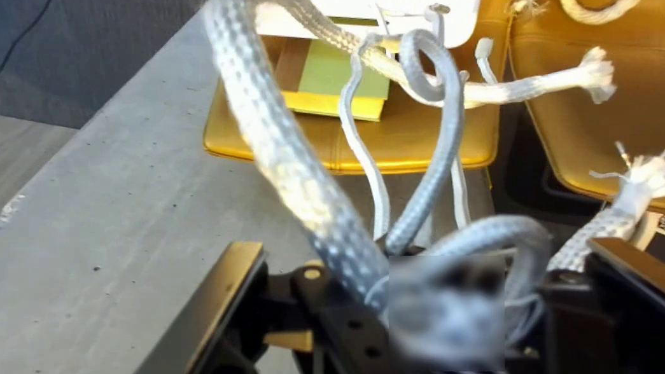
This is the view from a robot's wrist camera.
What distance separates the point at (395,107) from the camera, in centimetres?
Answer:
60.1 centimetres
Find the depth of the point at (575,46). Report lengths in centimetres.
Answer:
67.7 centimetres
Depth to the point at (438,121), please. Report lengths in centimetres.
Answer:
57.8 centimetres
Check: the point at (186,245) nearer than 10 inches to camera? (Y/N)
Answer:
N
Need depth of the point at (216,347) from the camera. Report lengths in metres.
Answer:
0.093 metres
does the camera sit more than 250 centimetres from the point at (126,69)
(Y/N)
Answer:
N
